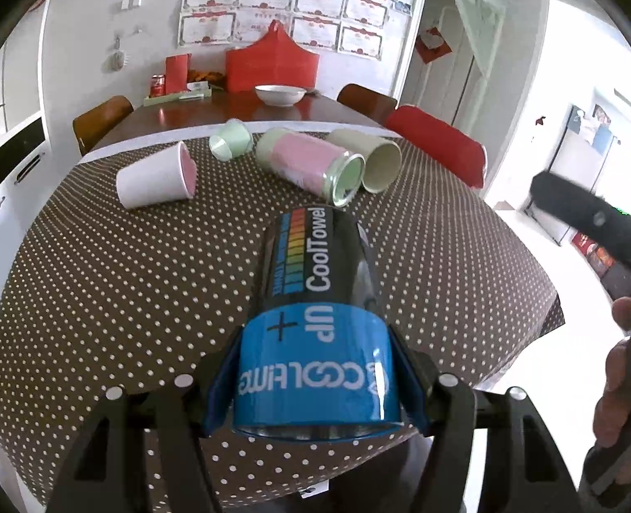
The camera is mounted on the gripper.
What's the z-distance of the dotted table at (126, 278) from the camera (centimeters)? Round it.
Approx. 19 centimeters.

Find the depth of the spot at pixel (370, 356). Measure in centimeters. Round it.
Approx. 8 centimeters.

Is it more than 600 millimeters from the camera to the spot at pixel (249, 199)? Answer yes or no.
No.

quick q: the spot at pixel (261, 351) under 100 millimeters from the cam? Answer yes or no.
Yes.

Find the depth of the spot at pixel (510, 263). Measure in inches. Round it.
Approx. 12 inches.

